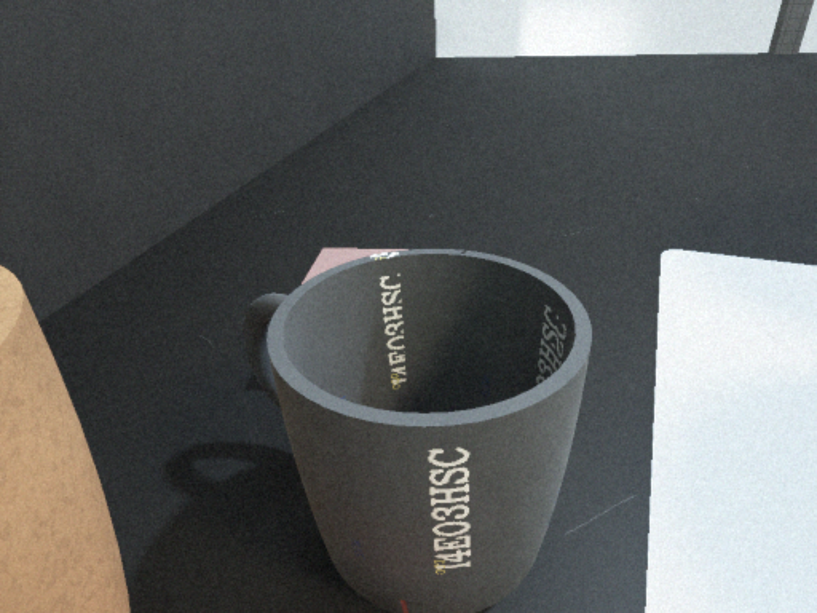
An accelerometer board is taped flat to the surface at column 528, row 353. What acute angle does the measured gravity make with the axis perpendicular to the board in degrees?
87
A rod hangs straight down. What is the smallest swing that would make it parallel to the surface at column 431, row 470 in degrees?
1
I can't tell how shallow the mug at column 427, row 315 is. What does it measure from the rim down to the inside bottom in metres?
0.090
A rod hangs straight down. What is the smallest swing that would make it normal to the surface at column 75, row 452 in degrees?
88
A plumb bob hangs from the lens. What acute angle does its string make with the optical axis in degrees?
59
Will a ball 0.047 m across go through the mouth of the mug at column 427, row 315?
yes
